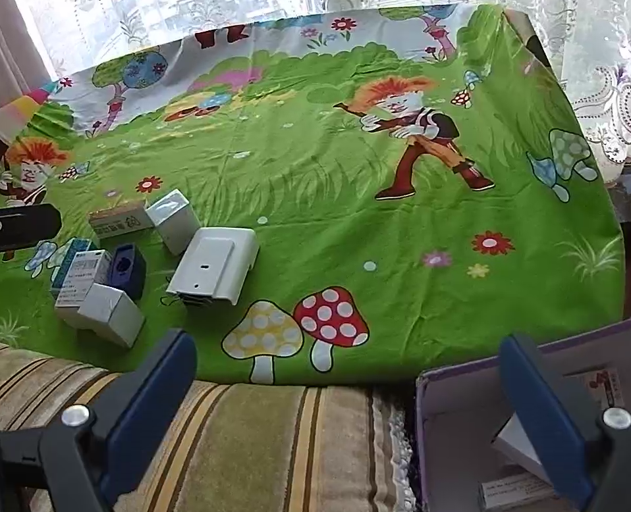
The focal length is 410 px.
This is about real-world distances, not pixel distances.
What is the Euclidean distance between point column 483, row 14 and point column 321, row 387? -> 53 centimetres
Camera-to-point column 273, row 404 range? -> 24 centimetres
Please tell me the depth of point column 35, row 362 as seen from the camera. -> 28 centimetres
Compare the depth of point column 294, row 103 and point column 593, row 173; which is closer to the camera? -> point column 593, row 173
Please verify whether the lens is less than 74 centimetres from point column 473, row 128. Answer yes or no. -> yes
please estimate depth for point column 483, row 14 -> 47 centimetres
